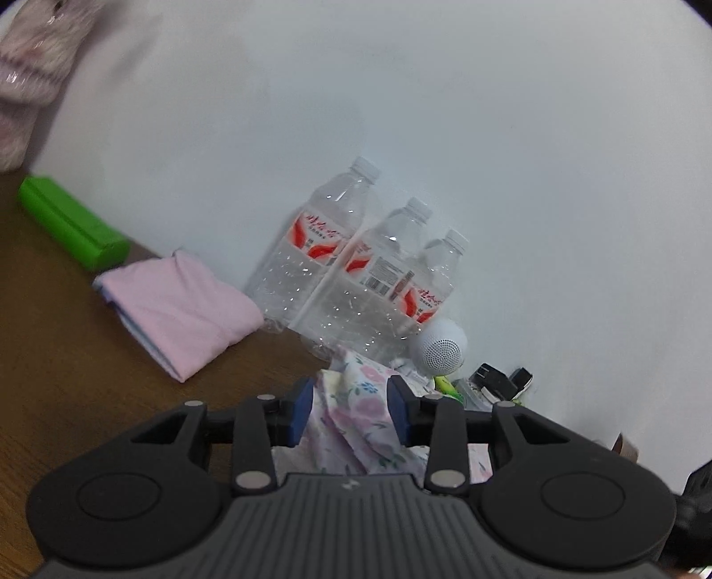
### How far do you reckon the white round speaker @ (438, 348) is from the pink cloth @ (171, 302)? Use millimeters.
313 millimeters

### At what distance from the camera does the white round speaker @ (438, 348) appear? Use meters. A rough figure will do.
0.41 meters

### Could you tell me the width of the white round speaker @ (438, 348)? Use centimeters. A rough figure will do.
8 centimeters

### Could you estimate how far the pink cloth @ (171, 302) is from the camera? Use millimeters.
259 millimeters

